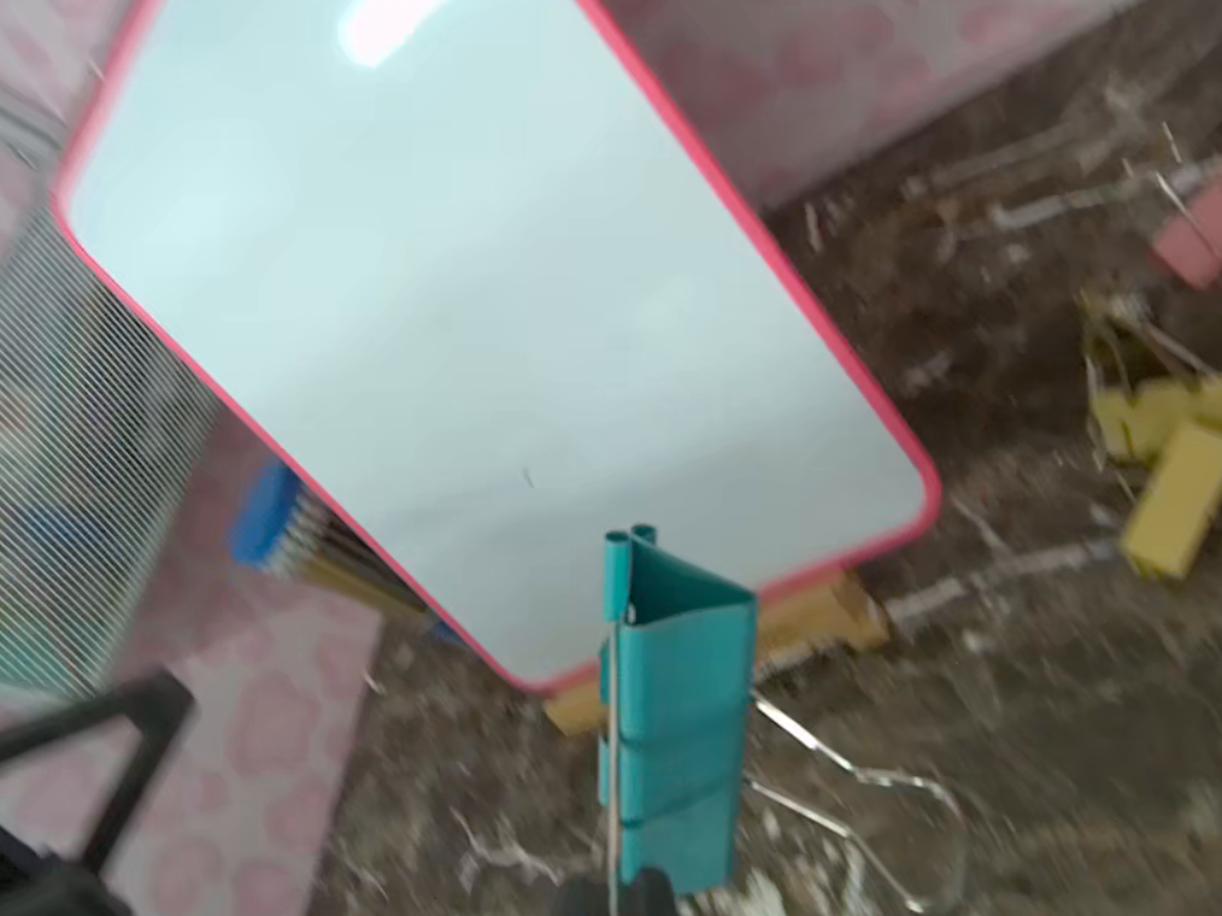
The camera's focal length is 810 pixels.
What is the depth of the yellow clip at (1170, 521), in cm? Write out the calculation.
True span ~ 5.5 cm
Opposite edges: (1145, 574), (1214, 431)
Apparent span = sqrt((1214 - 1145)**2 + (574 - 431)**2) = 159 px
Depth = focal length * true span / apparent span = 810 * 5.5 / 159 = 28.0 cm
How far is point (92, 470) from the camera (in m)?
0.605
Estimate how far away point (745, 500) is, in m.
0.358
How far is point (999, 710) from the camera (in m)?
0.333
